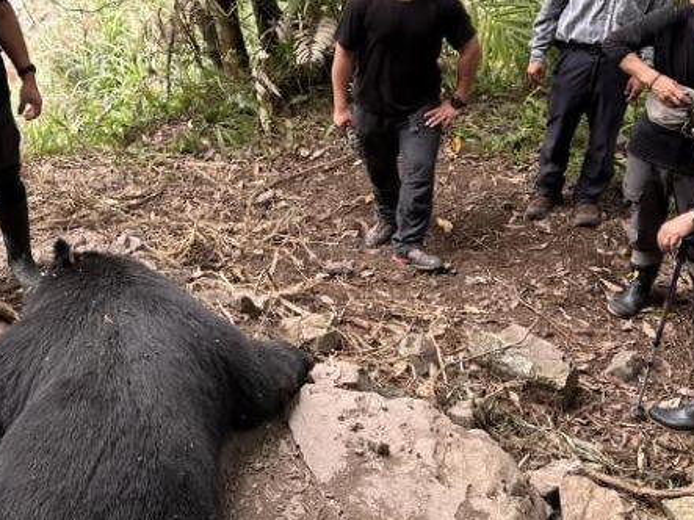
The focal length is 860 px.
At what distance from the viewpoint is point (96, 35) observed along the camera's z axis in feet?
32.5

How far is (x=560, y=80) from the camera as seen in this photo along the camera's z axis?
5.56 metres

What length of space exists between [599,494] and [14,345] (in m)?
2.36

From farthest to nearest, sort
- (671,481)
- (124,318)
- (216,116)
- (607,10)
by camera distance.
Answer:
1. (216,116)
2. (607,10)
3. (671,481)
4. (124,318)

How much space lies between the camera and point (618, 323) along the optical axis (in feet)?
16.7

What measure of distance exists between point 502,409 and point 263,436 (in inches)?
55.9

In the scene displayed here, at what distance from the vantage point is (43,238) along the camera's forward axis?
520cm

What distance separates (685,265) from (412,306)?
1.42m

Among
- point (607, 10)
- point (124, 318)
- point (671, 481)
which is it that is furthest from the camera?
point (607, 10)

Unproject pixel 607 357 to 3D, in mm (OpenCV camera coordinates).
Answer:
(1313, 503, 4798)

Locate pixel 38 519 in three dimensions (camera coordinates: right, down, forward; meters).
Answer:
(-0.82, 0.69, 2.19)

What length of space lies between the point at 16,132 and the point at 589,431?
3052 millimetres

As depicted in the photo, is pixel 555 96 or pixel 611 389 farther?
pixel 555 96

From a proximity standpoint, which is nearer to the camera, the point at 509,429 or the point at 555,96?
the point at 509,429

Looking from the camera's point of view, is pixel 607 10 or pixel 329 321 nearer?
pixel 329 321

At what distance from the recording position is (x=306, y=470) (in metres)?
2.94

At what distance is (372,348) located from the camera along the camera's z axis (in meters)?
4.37

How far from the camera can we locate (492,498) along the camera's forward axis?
2898 millimetres

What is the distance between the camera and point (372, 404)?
128 inches

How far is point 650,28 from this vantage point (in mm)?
4717

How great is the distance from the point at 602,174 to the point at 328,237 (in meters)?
1.75

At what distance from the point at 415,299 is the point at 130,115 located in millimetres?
3696

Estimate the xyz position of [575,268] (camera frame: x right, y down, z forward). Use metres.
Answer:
(1.32, 0.05, 5.45)
